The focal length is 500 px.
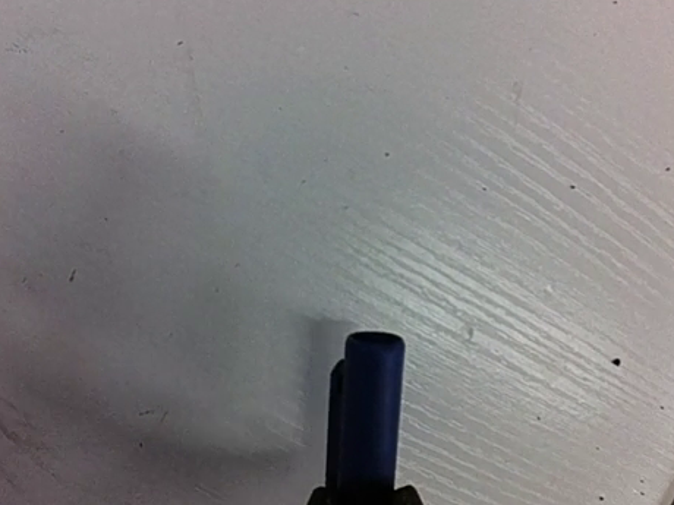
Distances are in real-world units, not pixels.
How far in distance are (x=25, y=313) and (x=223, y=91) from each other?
7.2cm

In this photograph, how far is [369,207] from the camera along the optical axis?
112 mm

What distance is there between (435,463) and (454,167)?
0.235 ft

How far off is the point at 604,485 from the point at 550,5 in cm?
13.6

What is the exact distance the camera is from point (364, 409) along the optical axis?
0.09 metres

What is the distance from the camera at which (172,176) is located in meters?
0.11

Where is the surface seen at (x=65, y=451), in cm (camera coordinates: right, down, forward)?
(-6.8, 4.9, 10.5)

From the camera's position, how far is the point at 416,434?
4.41 inches

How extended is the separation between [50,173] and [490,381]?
4.63 inches

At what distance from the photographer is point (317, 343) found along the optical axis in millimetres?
111

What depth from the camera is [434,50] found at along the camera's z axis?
115 millimetres

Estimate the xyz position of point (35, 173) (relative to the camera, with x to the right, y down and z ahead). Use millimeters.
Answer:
(-74, -19, 106)

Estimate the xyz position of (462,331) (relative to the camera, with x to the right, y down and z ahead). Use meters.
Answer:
(0.029, 0.019, 0.113)

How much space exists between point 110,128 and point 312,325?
67 mm

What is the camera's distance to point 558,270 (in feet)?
0.38

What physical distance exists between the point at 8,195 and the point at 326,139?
3.17 inches

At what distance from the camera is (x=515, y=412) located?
0.374 feet

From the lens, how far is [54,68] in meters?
0.11
